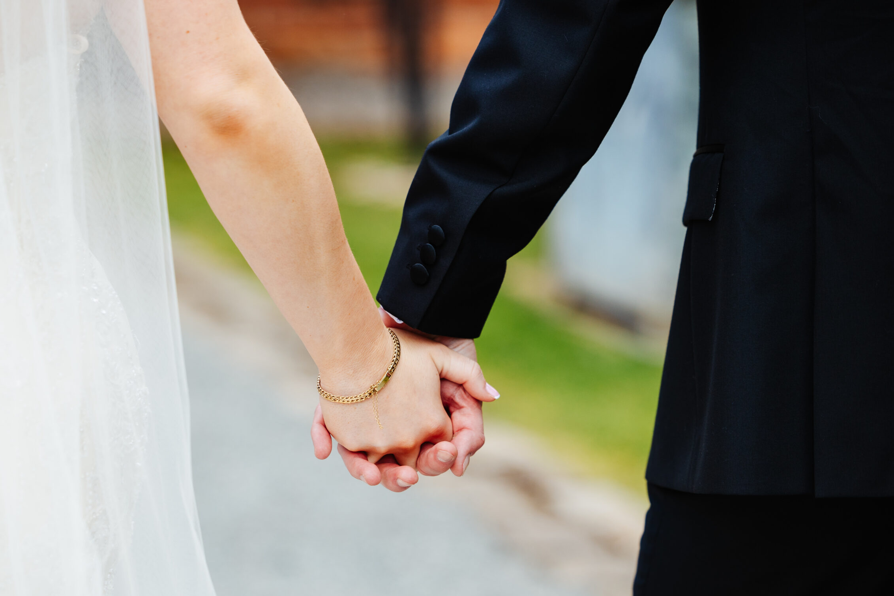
Taking 660 mm as the threshold, is the jacket pocket flap beyond it from the camera? yep
Taking 500 mm as the threshold, is the braided gold chain bracelet @ [371, 388] beyond it from the camera? yep
Taking 1000 mm as the threshold, is pixel [70, 9] beyond it from the camera? nope
Taking 1000 mm as the threshold, is pixel [105, 381] beyond it from the camera? nope
Taking 1800 mm as the threshold, is pixel [18, 434] beyond it from the camera? nope
Taking 400 mm as the threshold, is pixel [631, 29] beyond it from the camera? yep
